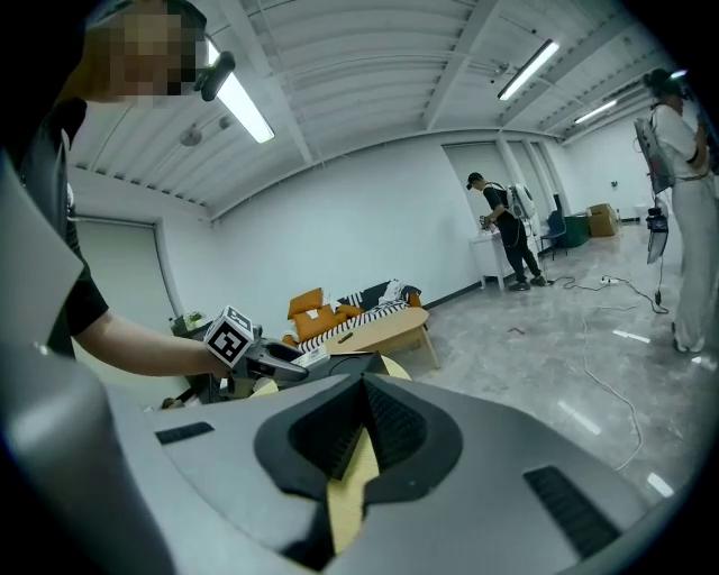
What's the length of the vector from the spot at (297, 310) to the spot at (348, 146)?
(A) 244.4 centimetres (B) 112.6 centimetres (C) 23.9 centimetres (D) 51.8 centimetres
A
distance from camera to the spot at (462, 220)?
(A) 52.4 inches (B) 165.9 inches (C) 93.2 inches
C
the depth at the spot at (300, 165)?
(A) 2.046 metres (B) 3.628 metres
A
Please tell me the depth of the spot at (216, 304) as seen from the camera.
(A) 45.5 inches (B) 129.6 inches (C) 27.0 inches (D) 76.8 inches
D
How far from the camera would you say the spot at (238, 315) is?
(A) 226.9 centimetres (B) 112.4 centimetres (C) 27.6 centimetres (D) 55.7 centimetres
C
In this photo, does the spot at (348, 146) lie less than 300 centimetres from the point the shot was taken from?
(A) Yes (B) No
A
